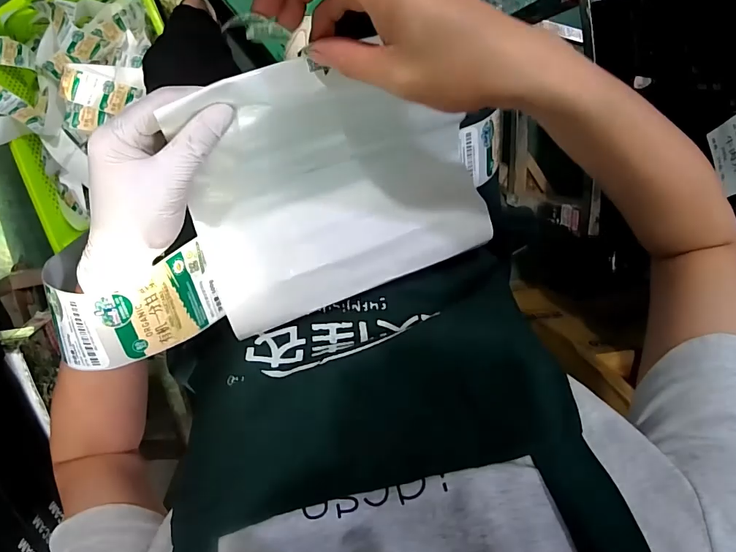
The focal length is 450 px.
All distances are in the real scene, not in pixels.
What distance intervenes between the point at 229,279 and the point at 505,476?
0.215m

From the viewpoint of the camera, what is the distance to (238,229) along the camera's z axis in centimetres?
28.9

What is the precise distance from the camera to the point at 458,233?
33.4 centimetres

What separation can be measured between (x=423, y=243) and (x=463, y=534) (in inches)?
7.93

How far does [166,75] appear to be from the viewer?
48.2 centimetres

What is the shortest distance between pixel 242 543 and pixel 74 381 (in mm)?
176

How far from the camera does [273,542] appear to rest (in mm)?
200

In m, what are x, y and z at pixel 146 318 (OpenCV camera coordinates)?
(-0.139, 0.028, 0.259)

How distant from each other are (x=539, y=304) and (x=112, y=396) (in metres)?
0.897

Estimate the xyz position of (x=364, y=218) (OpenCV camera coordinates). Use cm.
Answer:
(-0.2, -4.0, 31.3)

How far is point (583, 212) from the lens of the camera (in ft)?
2.184

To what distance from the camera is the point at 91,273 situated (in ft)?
0.754

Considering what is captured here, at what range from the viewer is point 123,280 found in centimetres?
23.8

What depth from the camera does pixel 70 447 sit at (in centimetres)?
27.9

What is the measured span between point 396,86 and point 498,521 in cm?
20.5

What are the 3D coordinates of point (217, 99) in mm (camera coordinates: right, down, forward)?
(-75, -93, 213)

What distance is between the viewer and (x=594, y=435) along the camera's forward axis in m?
0.213
